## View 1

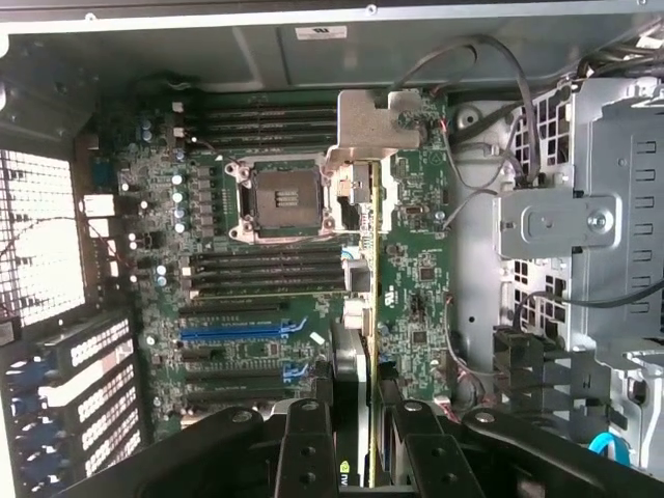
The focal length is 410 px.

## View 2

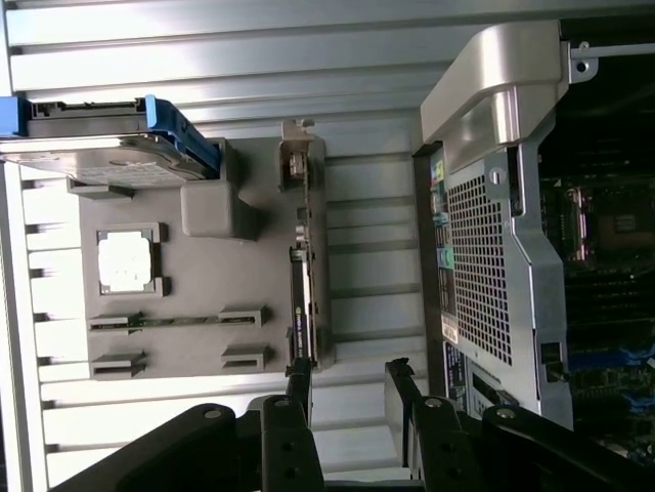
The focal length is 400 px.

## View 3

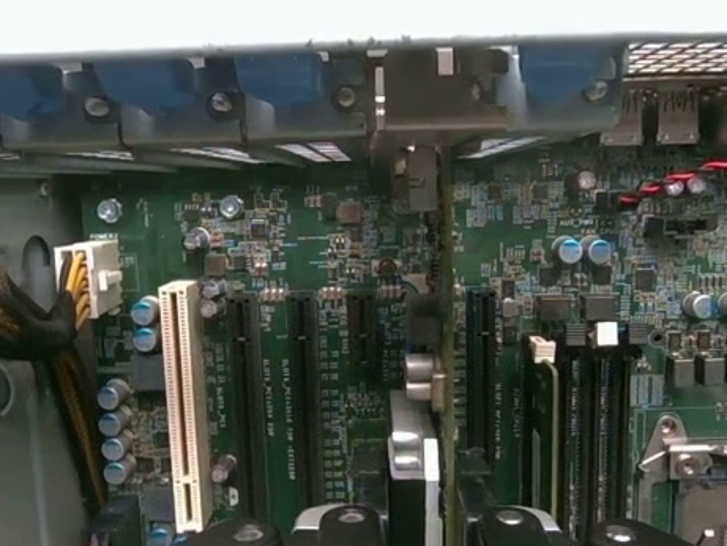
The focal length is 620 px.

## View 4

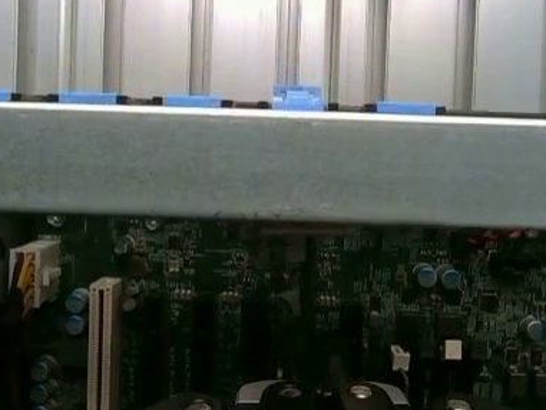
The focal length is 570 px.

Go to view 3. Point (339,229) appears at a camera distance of 8.4 inches.
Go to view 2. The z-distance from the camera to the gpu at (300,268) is 11.1 inches.
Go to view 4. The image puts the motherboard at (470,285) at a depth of 9.3 inches.
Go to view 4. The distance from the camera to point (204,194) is 3.4 inches.
